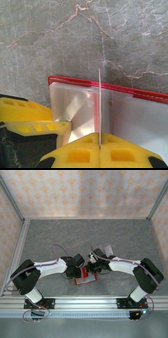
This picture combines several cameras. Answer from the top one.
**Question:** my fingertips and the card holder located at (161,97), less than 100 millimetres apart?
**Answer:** yes

